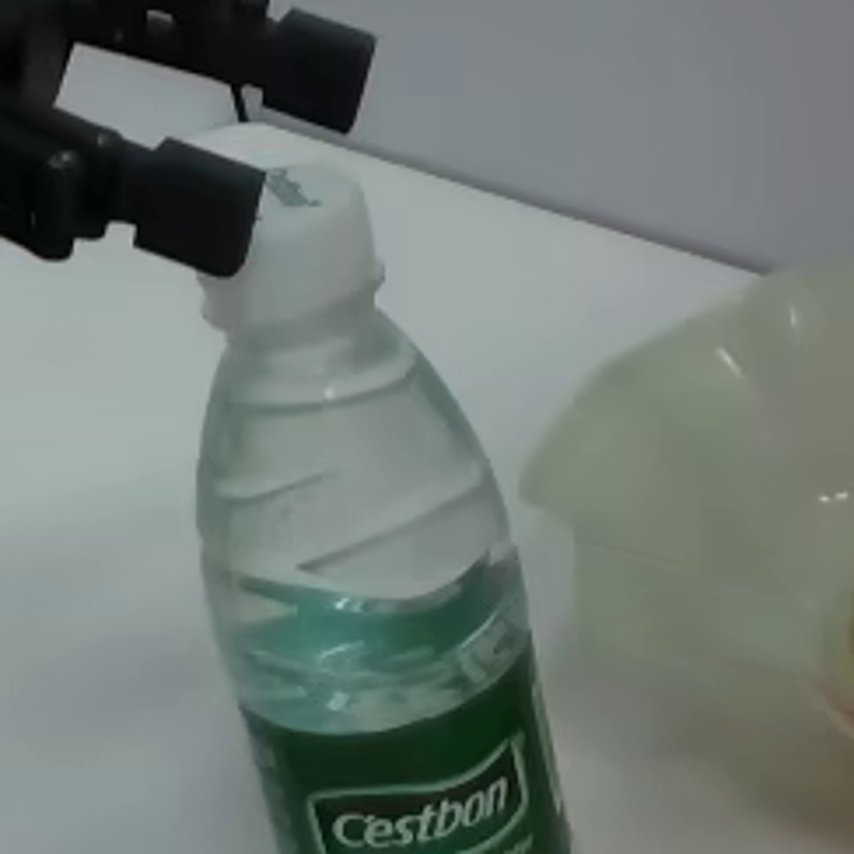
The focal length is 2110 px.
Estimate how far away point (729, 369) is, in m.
0.558
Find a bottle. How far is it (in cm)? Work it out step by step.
Location: (362, 575)
Edges: (217, 640), (521, 572)
Apparent span = sqrt((521 - 217)**2 + (640 - 572)**2) = 312 px
Actual span ~ 5.9 cm
Distance = focal length * actual span / apparent span = 2110 * 5.9 / 312 = 39.9 cm
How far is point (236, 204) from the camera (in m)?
0.358
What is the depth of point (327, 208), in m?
0.363
